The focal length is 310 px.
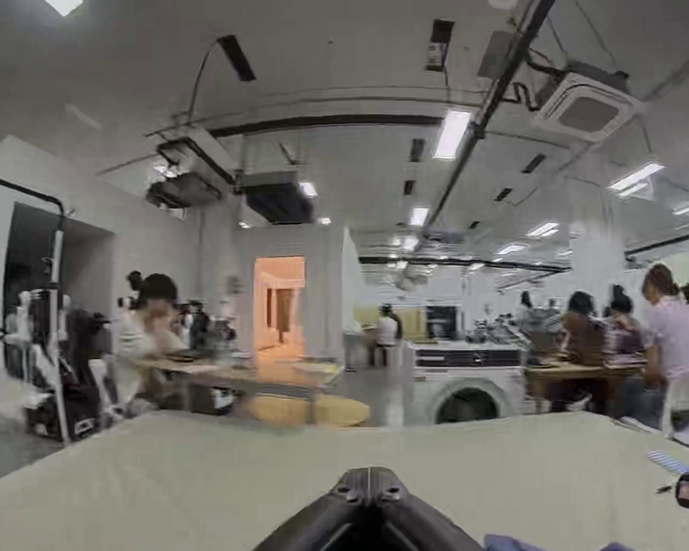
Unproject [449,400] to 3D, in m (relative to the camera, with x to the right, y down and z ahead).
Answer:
(0.522, 0.605, 1.391)

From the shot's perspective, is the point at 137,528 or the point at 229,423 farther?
the point at 229,423

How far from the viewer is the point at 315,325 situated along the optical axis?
249.46 inches

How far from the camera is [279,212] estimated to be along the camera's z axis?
20.162ft

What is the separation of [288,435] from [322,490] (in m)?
0.411

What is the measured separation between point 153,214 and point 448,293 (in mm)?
7167

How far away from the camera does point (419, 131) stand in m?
6.481

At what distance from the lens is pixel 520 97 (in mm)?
3155

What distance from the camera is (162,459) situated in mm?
668

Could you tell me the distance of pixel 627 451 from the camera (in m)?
0.575

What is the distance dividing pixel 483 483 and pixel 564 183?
25.146ft

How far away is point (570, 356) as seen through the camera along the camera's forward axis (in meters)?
1.440

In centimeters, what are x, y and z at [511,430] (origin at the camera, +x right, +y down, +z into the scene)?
(62.3, 55.4, 94.1)

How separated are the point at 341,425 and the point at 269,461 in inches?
33.57

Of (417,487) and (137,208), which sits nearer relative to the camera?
(417,487)

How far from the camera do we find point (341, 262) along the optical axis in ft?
21.479

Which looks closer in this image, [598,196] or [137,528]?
[137,528]

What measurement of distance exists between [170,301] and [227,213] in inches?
195.27

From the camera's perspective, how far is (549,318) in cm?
217.5

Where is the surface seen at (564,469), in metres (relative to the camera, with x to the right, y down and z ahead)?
(0.593, 0.493, 0.577)

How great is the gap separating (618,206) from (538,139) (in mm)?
2390

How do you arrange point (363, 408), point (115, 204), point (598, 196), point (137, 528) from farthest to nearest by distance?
point (598, 196) → point (115, 204) → point (363, 408) → point (137, 528)

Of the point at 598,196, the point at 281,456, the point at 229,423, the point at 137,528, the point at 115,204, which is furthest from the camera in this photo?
the point at 598,196
